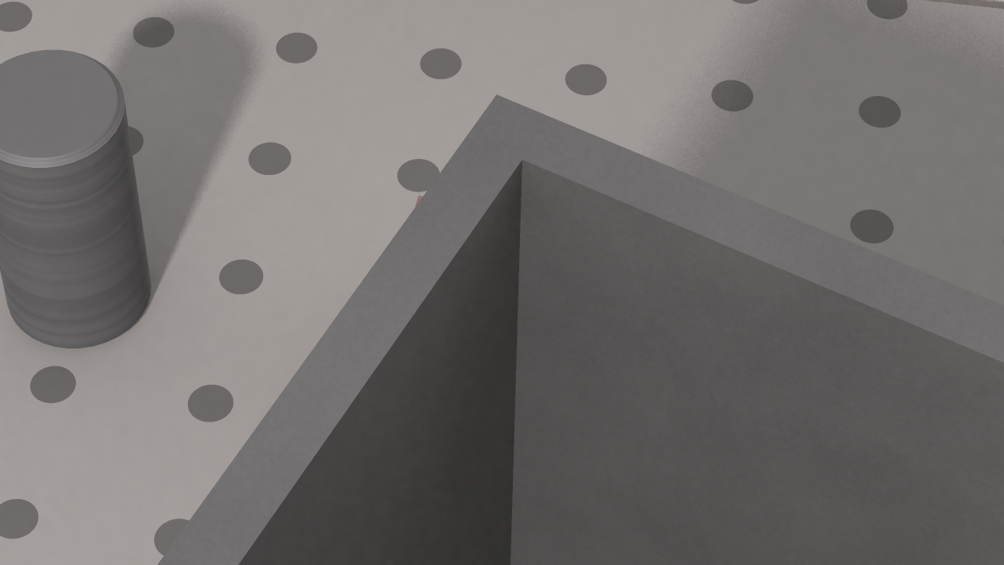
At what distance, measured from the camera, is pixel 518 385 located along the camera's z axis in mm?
436

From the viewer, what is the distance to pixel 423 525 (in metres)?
0.421

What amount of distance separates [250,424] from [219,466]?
12 mm

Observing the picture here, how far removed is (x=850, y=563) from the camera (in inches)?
16.77

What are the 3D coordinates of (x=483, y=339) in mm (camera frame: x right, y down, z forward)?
(-3, 8, 410)

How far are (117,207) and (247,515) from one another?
0.208m

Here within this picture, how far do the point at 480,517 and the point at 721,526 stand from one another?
0.040 m

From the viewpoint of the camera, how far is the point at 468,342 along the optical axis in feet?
1.326

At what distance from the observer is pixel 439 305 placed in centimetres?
38.5

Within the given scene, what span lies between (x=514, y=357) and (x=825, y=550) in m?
0.056

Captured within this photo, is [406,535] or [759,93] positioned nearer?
[406,535]

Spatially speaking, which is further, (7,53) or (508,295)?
(7,53)

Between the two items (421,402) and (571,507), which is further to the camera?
(571,507)

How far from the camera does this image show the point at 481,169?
0.391 m

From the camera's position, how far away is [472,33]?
639mm

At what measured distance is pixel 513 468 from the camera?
0.455 metres

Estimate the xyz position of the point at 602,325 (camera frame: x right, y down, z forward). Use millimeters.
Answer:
(15, 6, 413)
